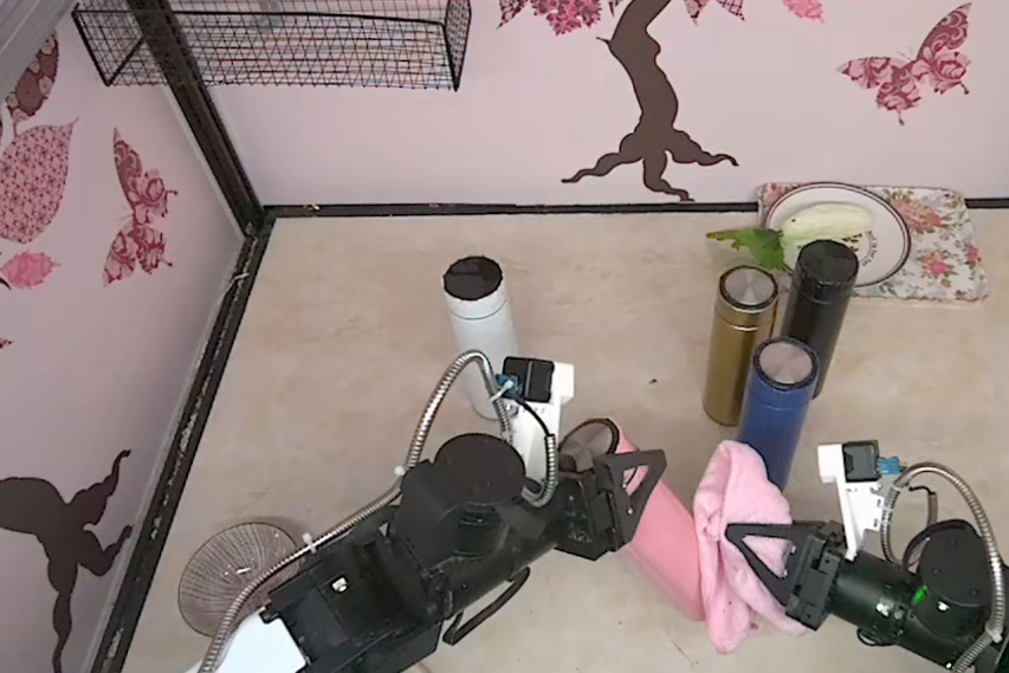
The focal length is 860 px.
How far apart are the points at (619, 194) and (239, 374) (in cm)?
56.2
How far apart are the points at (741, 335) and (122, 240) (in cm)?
69.9
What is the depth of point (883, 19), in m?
1.067
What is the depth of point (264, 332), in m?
1.095
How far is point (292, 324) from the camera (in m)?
1.109
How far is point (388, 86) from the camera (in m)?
0.892
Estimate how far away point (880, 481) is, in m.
0.690
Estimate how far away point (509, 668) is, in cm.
83.7
